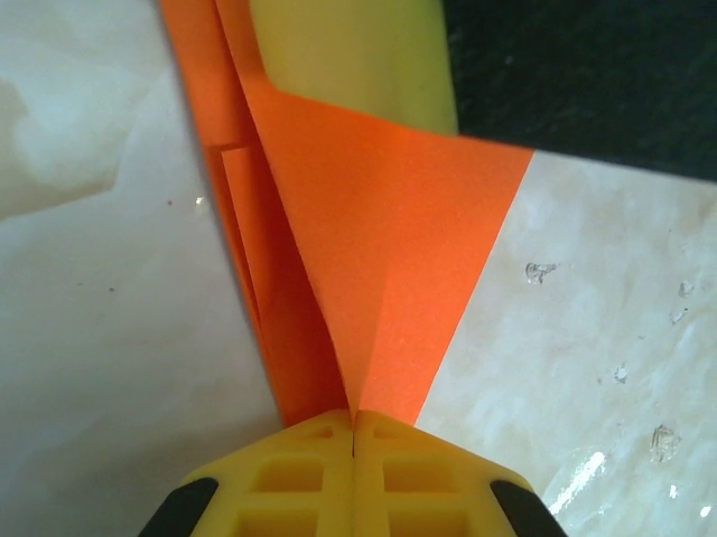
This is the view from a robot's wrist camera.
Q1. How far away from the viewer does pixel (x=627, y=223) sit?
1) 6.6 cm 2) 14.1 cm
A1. 2

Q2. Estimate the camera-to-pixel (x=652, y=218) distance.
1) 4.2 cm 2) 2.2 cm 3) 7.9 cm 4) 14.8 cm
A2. 4

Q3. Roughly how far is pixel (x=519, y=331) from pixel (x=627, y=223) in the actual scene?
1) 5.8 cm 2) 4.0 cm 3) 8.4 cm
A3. 1

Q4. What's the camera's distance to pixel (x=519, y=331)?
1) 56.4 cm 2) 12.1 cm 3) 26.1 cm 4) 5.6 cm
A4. 2

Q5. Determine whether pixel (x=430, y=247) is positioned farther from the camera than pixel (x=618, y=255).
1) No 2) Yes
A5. 1

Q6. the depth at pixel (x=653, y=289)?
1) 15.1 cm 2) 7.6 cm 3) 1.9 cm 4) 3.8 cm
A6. 1

